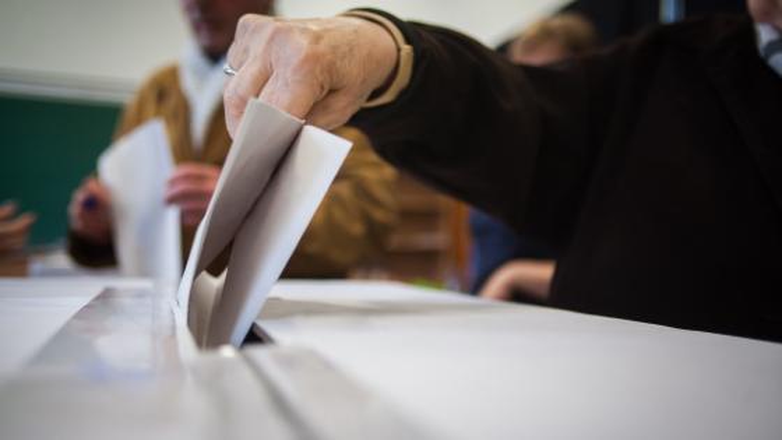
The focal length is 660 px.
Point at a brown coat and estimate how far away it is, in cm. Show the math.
Position in the image: (328, 228)
Opposite edges: (116, 133), (390, 228)
Apparent span = sqrt((390 - 116)**2 + (228 - 133)**2) = 290 px
Real span ~ 47.5 cm
Distance = focal length * real span / apparent span = 660 * 47.5 / 290 = 108.1 cm
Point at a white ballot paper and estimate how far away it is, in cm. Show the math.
Position in the image: (256, 220)
Opposite edges: (200, 345), (300, 122)
Apparent span = sqrt((300 - 200)**2 + (345 - 122)**2) = 244 px
Real span ~ 16.2 cm
Distance = focal length * real span / apparent span = 660 * 16.2 / 244 = 43.8 cm
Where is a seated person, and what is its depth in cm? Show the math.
Position in the image: (495, 238)
Opposite edges: (500, 299), (559, 14)
Apparent span = sqrt((559 - 500)**2 + (299 - 14)**2) = 291 px
Real span ~ 60.3 cm
Distance = focal length * real span / apparent span = 660 * 60.3 / 291 = 136.8 cm
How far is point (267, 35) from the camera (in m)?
0.48
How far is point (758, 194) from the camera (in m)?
0.62
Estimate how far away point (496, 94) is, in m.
0.65
